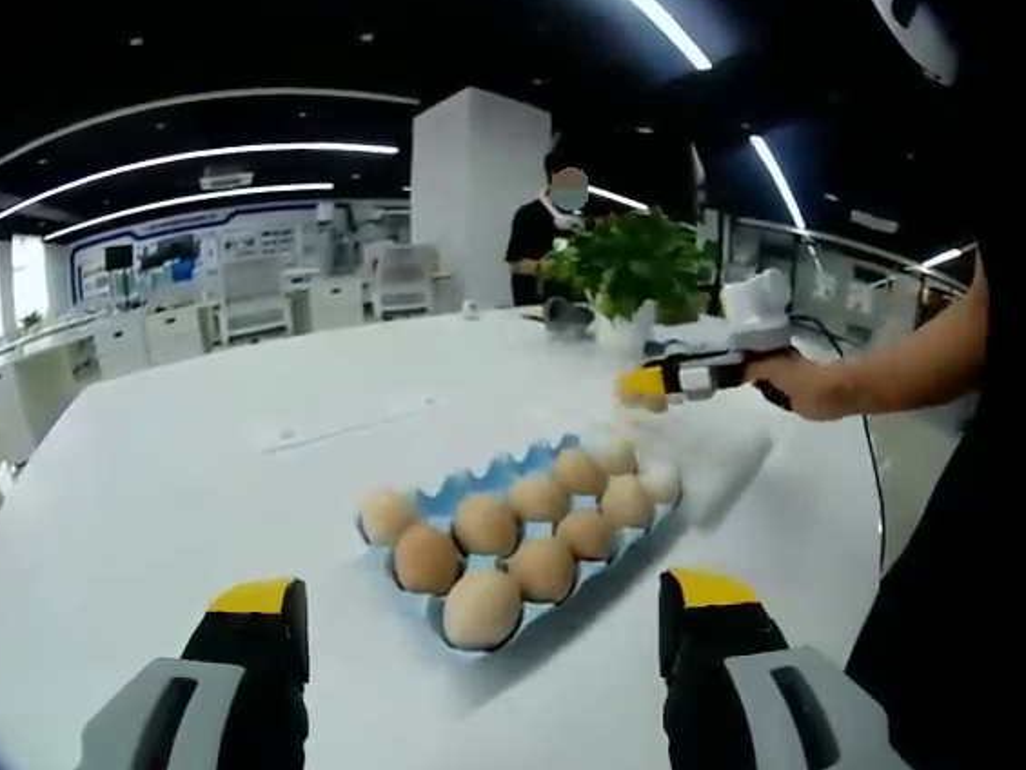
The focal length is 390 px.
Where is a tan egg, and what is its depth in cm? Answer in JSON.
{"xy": [487, 522], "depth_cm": 23.3}
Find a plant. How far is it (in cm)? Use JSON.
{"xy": [632, 258], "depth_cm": 68.8}
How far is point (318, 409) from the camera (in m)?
0.508
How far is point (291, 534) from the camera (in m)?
0.275
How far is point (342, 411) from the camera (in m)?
0.504
